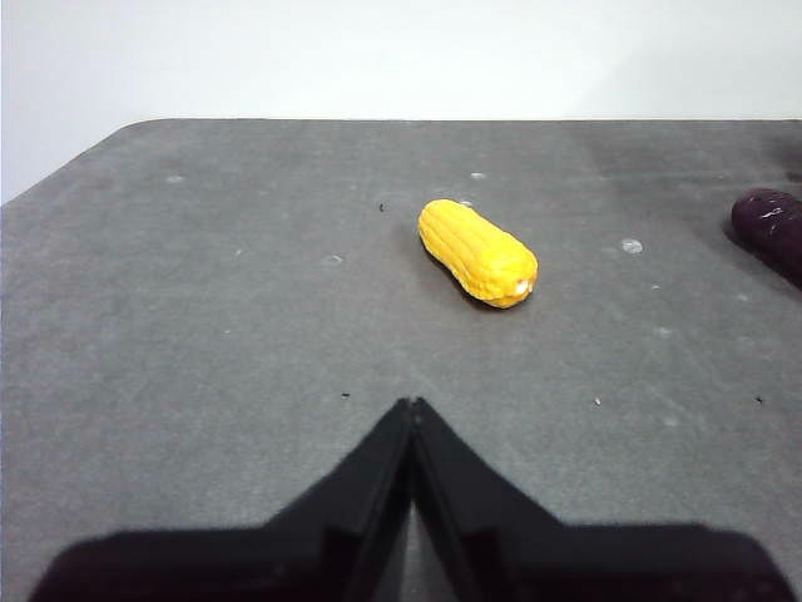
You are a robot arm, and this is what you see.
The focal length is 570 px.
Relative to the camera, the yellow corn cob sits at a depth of 36.7 centimeters.
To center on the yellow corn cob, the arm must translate right.
